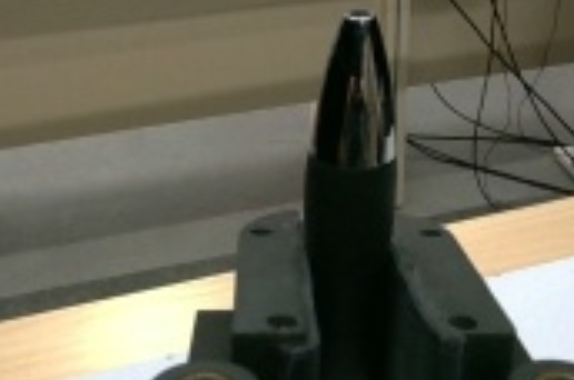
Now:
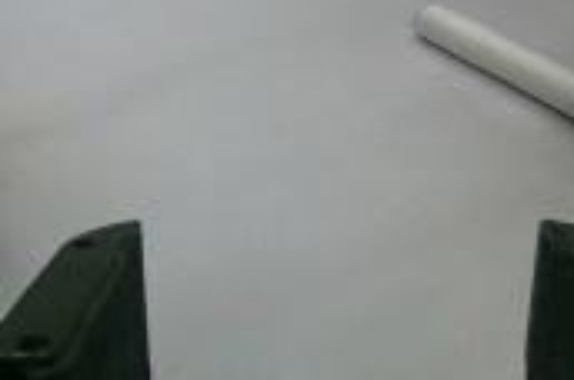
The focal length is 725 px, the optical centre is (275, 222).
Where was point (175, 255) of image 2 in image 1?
out of view
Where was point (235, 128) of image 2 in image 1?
out of view
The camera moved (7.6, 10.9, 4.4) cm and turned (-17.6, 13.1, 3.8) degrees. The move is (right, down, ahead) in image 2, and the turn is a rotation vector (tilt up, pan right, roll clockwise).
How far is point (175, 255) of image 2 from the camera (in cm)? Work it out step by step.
Match in image 1: out of view, so can't triangulate
Depth by eye ≈ 19.0 cm
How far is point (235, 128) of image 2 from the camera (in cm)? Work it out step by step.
Match in image 1: out of view, so can't triangulate
Depth by eye ≈ 22.7 cm
